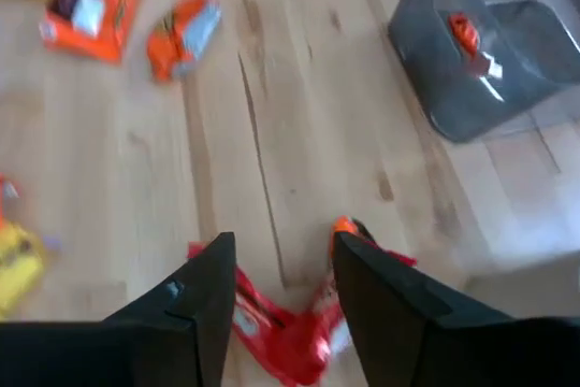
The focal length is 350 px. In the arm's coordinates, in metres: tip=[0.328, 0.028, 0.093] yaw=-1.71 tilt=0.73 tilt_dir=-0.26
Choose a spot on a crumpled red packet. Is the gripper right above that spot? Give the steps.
Crumpled red packet: at (284, 329)
Where the gripper would land: (259, 285)
Offset right in the picture ~ 0.010 m
Offset up in the picture ~ -0.024 m
Picture right, in the arm's axes = (cos(yaw), sin(yaw)) = (cos(-1.71), sin(-1.71)) = (-0.139, -0.990)
Picture up, in the arm's axes = (-sin(yaw), cos(yaw)) = (0.990, -0.139)
Move = offset right * picture right + offset up * picture up = 0.010 * (-0.139, -0.990) + (-0.024) * (0.990, -0.139) = (-0.025, -0.007) m
Target = tip + move = (0.328, 0.028) + (-0.025, -0.007) = (0.303, 0.021) m
Distance to move = sqrt((-0.025)**2 + (-0.007)**2) = 0.026 m
Lined up (within 0.02 m)? 0.026 >= 0.02, so no
